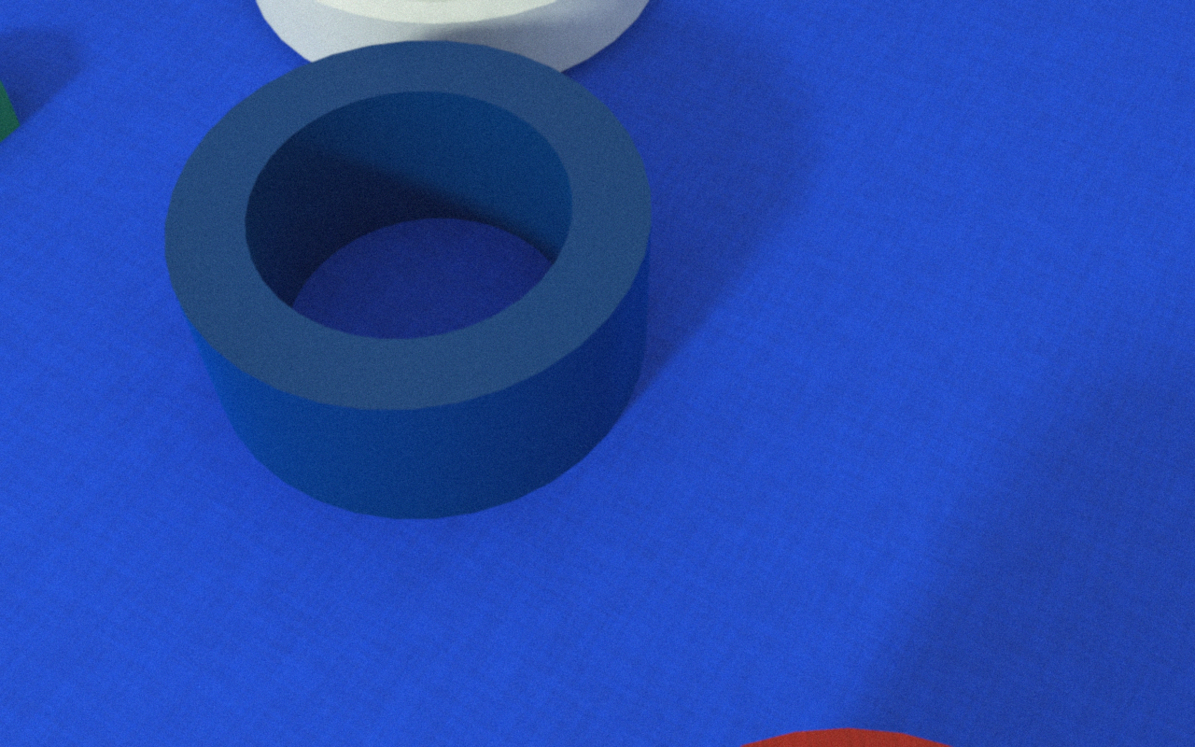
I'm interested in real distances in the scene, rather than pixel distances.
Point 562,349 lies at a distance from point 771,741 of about 4.8 in.
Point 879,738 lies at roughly 7.6 in from the camera.
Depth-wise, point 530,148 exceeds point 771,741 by 5.9 in.
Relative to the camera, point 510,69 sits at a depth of 13.6 in.
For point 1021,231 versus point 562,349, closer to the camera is point 562,349.
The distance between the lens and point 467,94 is 13.4 in.
